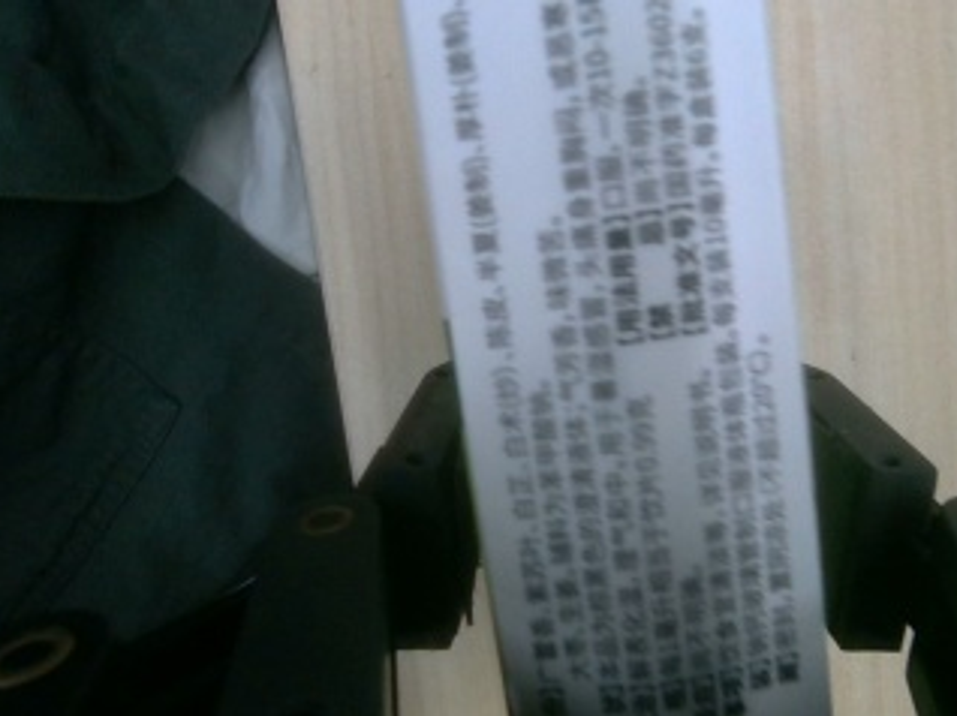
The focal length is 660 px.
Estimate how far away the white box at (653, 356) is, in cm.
4.6
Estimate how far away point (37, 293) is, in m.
0.191
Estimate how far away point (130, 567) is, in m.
0.226
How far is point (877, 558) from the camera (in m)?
0.074
